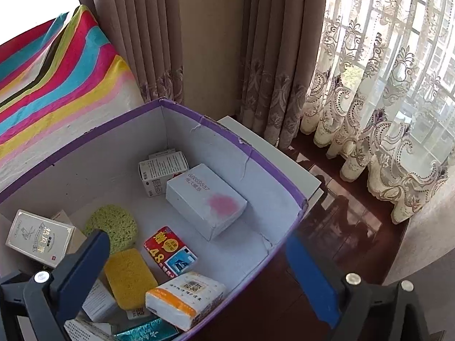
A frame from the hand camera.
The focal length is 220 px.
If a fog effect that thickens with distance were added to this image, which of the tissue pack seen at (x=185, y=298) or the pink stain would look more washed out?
the pink stain
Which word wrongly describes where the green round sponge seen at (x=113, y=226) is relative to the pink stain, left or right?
right
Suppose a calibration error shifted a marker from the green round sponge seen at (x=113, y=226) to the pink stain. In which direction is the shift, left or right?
right
